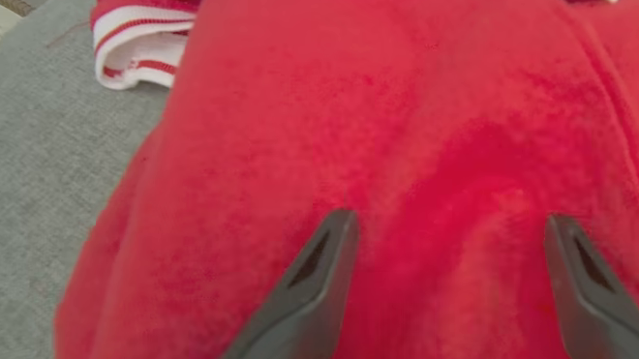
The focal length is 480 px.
In this photo, of point (47, 27) and point (587, 254), the one closer to the camera is point (587, 254).
Between point (244, 136) and point (51, 88), the nearer to the camera turns out to be point (244, 136).
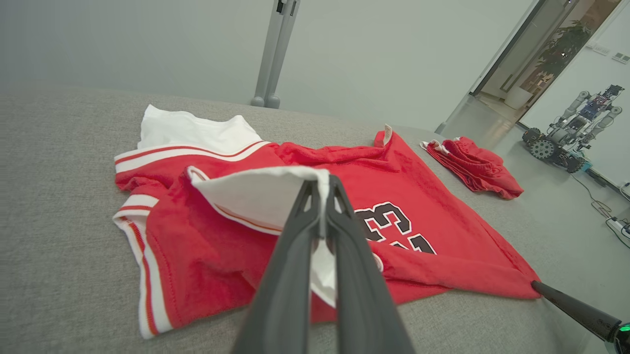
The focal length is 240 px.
In this photo, of point (106, 190) and point (468, 231), the one closer to the camera is point (106, 190).
Between point (283, 96) and point (552, 117), the nearer to the camera turns out to be point (283, 96).
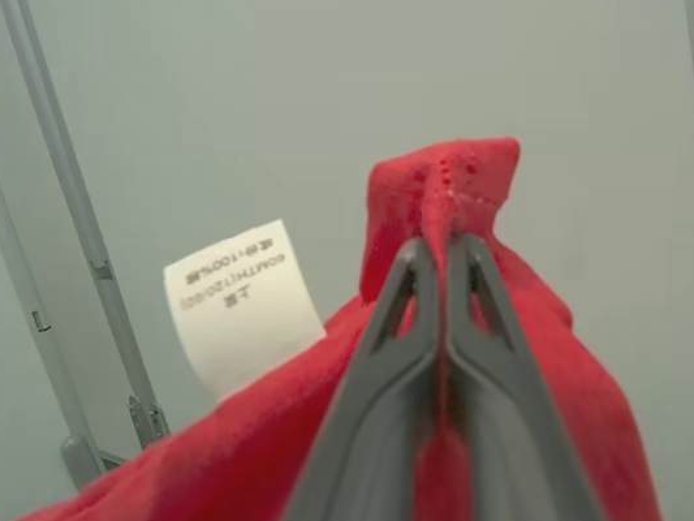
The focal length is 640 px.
In this photo, of point (298, 80) and point (632, 129), the one closer to the camera is point (632, 129).
Between point (39, 205) and point (668, 433), the nearer to the camera turns out to be point (668, 433).
